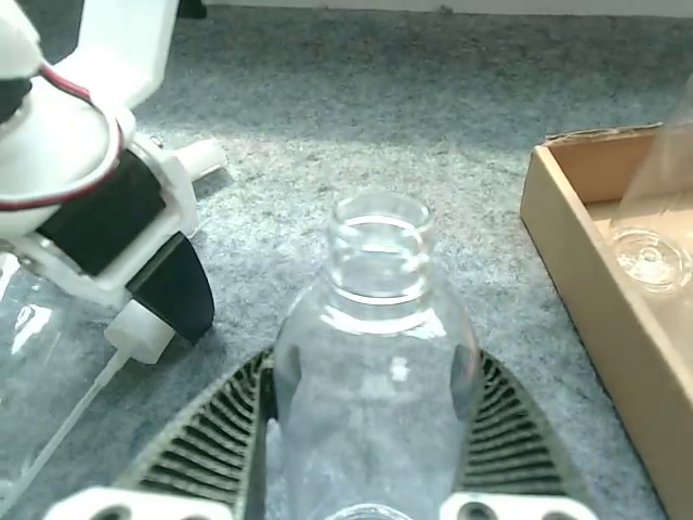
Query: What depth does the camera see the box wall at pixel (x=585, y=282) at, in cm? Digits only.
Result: 18.9
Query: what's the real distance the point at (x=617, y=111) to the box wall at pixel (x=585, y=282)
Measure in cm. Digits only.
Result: 16.0
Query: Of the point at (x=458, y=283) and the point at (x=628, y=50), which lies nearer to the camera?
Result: point at (x=458, y=283)
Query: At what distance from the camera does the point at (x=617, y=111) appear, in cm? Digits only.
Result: 29.5
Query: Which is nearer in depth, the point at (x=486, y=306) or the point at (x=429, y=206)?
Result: point at (x=486, y=306)
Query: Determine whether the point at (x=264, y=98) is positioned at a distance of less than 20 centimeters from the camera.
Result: No.
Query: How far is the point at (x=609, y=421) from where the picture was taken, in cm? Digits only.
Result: 17.9
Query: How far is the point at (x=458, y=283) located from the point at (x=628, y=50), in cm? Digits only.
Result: 23.7
